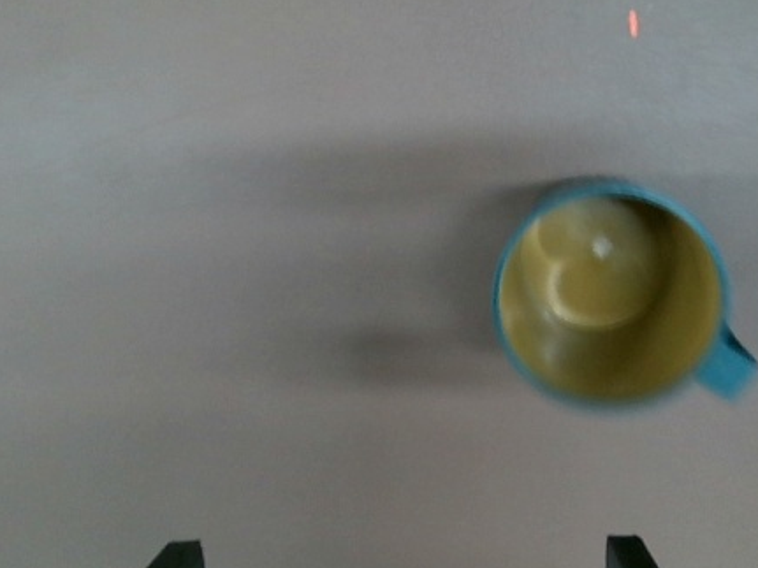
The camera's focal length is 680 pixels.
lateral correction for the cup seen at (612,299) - right
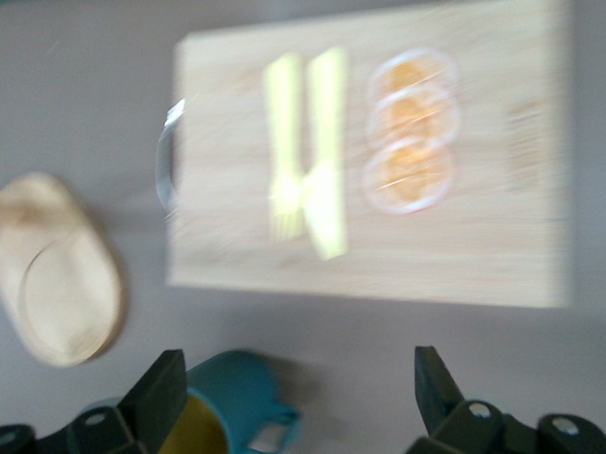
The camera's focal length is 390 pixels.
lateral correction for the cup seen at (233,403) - left
